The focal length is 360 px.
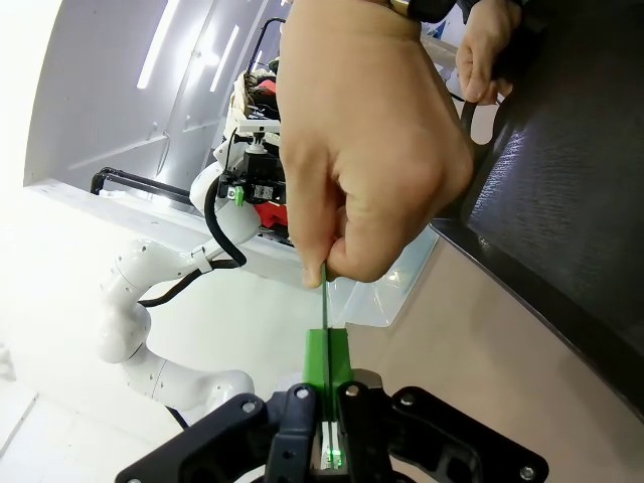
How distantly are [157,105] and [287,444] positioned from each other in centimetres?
361.8

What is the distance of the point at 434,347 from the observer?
1.558ft

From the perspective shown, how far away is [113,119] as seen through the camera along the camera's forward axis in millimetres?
2333

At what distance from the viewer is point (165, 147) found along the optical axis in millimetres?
3635

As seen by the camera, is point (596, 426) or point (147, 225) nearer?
point (596, 426)

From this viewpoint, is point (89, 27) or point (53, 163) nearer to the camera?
point (89, 27)

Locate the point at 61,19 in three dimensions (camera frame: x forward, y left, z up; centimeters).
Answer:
(125.2, 135.5, 119.8)

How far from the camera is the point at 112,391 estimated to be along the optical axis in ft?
6.843

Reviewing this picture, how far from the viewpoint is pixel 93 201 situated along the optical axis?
172.2 centimetres

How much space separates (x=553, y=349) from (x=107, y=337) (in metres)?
0.791

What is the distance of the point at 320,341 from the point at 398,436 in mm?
50

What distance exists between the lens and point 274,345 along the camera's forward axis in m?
1.899

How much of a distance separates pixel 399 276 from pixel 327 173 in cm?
42.8

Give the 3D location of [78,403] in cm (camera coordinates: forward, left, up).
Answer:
(215.7, 185.2, -116.5)

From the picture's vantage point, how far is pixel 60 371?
2.026 meters

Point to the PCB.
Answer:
(324,296)

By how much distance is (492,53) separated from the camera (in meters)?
0.312

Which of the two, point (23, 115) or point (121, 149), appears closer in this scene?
point (23, 115)
